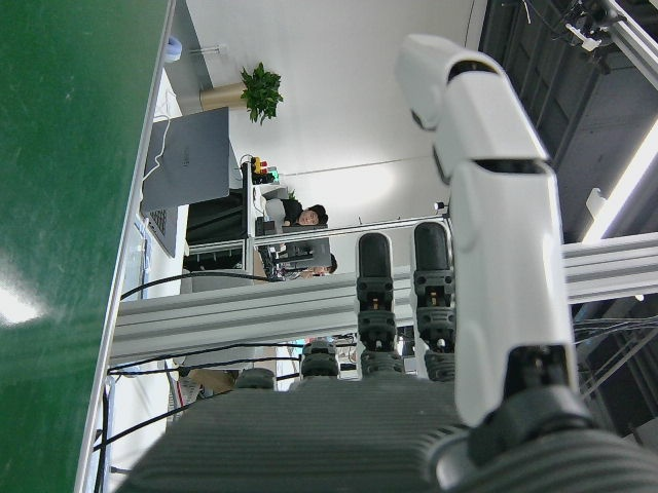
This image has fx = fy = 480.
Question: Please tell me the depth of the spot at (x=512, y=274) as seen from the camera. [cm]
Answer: I'd estimate 10 cm.

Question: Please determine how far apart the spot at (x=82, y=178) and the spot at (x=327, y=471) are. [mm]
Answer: I'd say 317 mm.

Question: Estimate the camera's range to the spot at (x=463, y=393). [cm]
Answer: Roughly 10 cm.

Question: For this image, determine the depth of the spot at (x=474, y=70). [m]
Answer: It's about 0.12 m away.

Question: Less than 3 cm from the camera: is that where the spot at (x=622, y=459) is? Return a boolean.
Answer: false

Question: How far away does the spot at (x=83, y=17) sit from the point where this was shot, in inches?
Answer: 15 in or so.

